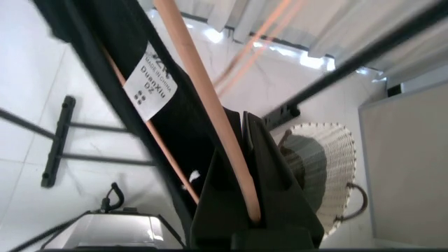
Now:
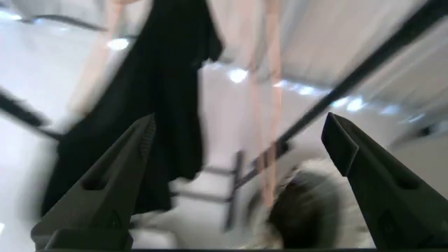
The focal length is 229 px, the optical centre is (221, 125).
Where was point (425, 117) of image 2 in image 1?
[390, 78]
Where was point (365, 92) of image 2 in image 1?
[339, 55]
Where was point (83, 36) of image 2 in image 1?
out of view
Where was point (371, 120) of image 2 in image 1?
[343, 82]
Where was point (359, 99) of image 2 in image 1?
[332, 61]
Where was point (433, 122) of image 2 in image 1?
[397, 83]
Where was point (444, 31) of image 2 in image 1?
out of view
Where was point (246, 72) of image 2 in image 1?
[222, 33]
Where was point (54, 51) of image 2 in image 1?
out of view
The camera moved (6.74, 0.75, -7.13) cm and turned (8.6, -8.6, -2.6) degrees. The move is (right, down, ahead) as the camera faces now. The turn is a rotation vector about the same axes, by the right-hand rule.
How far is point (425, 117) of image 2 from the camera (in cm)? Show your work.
Same point in image 1: (390, 78)
Lens distortion: too large to triangulate
Depth by eye ≈ 142.7 cm
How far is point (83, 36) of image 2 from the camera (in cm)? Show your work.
Same point in image 1: out of view, so can't triangulate
Depth by eye ≈ 139.4 cm
